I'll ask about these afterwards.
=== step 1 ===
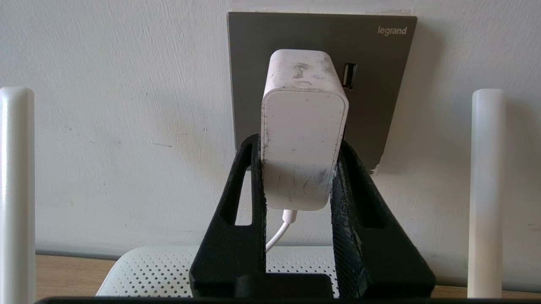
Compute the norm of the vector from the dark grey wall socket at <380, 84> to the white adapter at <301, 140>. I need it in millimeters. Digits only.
68
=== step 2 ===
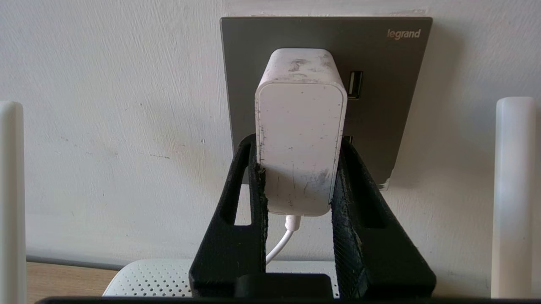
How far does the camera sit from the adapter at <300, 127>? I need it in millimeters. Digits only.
99
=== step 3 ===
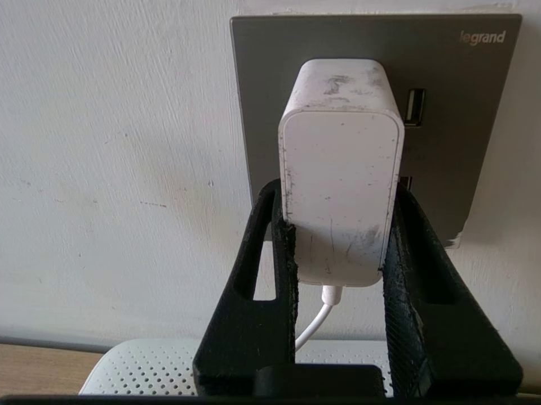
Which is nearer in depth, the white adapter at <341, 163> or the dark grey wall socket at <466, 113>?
white adapter
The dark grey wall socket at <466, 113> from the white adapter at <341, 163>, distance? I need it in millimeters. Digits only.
61
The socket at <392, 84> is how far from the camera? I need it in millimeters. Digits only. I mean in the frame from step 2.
130
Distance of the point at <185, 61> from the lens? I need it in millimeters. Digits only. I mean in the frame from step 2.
147
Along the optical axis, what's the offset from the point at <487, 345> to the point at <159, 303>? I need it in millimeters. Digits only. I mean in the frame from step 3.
160
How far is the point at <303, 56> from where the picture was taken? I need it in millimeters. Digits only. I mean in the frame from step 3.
125
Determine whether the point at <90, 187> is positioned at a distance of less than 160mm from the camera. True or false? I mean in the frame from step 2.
false
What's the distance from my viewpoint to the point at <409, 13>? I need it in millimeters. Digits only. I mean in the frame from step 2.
121
